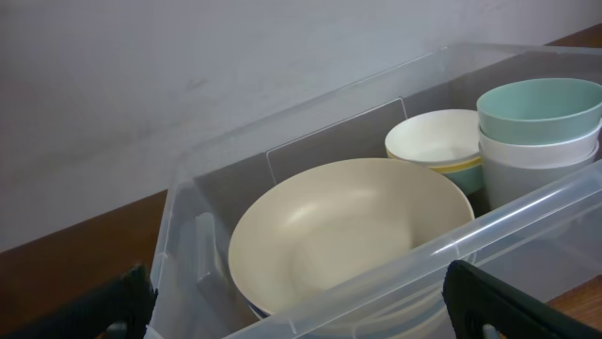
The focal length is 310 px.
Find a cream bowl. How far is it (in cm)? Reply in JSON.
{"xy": [349, 231], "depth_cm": 31.5}
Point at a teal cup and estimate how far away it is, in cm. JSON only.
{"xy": [541, 108], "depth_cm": 25.5}
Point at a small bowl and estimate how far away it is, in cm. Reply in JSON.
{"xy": [438, 140], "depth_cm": 39.5}
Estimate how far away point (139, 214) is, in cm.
56.4
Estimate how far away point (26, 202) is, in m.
0.576
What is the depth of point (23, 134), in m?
0.526
